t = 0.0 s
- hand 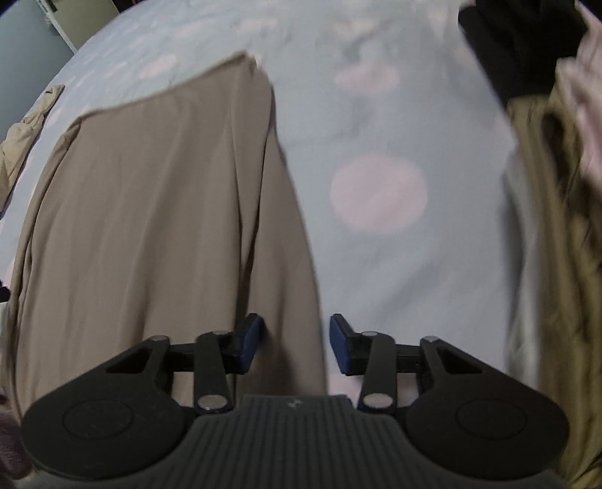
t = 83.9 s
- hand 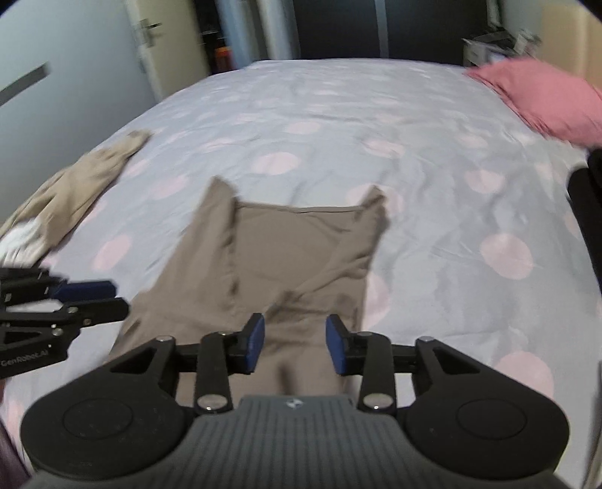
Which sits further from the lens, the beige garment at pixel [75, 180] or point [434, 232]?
The beige garment at pixel [75, 180].
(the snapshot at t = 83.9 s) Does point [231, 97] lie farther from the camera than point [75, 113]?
No.
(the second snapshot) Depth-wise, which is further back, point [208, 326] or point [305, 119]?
Point [305, 119].
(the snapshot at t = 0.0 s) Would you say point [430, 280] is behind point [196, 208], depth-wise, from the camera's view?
No.
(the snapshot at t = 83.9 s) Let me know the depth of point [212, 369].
6.9 cm.
